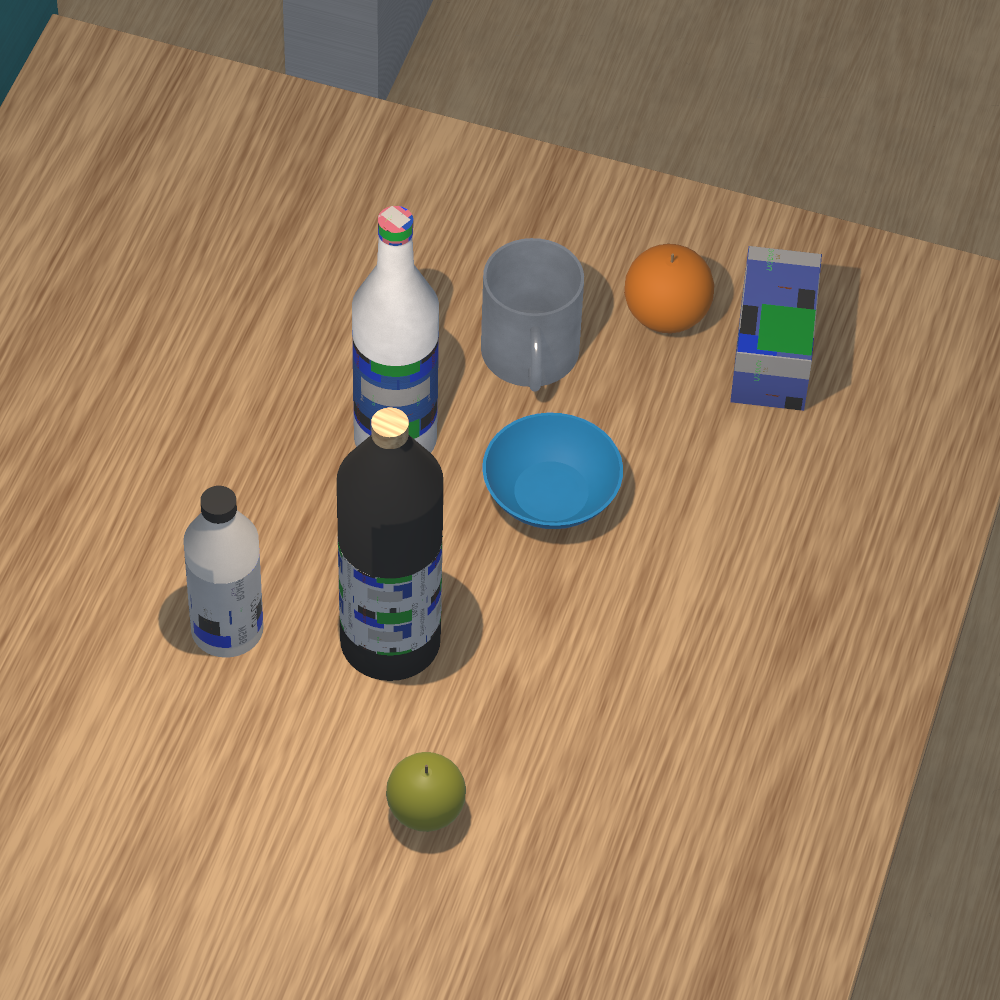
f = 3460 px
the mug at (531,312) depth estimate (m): 3.24
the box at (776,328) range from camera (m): 3.15
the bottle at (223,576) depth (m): 2.91
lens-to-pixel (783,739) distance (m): 2.97
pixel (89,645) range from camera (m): 3.01
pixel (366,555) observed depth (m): 2.86
